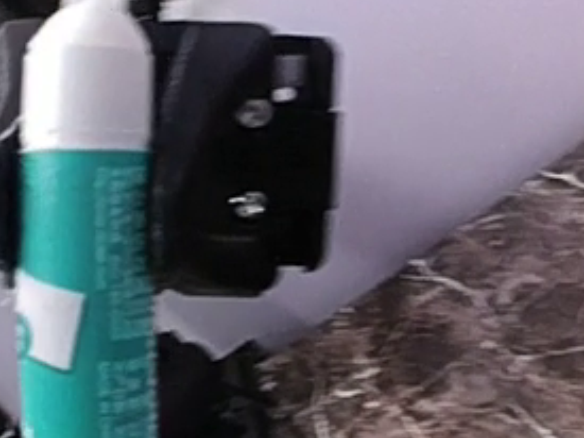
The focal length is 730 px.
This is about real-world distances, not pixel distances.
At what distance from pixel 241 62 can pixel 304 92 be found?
0.042 metres

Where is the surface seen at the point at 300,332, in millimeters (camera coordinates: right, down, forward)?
(9, 121, 772)

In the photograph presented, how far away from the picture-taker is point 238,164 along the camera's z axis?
0.164m

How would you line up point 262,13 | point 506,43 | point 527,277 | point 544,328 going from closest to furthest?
point 544,328 < point 527,277 < point 262,13 < point 506,43

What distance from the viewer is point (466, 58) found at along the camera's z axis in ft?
2.351

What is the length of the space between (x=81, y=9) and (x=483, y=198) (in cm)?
69.7

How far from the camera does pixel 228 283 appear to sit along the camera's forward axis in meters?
0.162

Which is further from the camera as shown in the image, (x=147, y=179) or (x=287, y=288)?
(x=287, y=288)

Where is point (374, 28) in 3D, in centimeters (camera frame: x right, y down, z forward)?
(8.2, -18.6, 69.6)

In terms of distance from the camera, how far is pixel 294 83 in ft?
0.609

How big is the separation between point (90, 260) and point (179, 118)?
3.2 centimetres

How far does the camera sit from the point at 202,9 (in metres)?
0.192

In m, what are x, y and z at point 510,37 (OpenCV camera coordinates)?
(0.227, -0.188, 0.718)

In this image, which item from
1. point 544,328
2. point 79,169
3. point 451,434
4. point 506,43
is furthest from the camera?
point 506,43

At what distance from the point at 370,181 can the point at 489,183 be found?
13.1 centimetres

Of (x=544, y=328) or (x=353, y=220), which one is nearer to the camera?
(x=544, y=328)

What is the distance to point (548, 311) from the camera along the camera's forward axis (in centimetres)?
53.5

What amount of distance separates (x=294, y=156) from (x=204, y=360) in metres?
0.376

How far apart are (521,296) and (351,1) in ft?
1.053

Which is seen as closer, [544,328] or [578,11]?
[544,328]

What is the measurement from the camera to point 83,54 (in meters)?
0.105

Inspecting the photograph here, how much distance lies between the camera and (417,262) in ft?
2.341

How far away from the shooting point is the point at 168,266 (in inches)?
4.38
